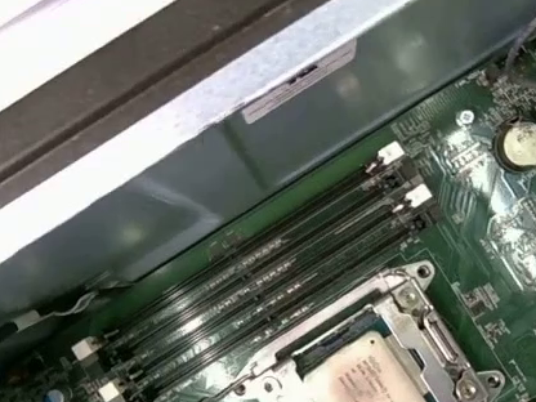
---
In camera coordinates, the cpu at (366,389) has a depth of 20.3 cm.
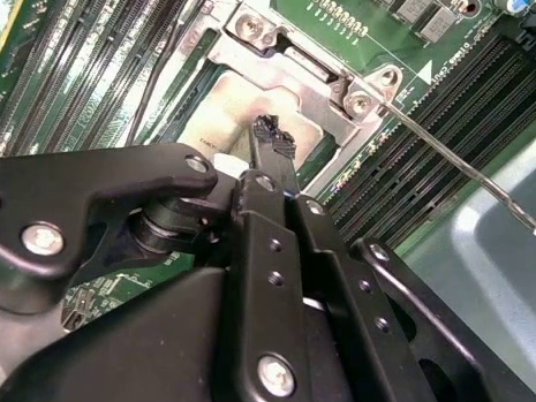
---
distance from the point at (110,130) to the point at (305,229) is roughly 8.4 cm
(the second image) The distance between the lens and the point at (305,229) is 11.7 cm.
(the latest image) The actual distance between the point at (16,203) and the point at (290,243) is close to 5.5 cm.
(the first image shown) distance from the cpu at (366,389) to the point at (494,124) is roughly 12.7 cm
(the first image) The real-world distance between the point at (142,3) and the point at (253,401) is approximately 19.9 cm.
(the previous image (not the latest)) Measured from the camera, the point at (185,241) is 21.8 cm away.
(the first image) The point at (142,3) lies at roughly 26.5 cm from the camera.
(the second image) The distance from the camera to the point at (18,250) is 6.3 cm.
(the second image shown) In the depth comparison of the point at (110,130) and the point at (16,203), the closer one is the point at (16,203).
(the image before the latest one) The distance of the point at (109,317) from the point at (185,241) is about 4.8 cm.
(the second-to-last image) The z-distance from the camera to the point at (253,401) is 21.4 cm.
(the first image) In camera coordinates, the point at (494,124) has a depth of 22.0 cm.
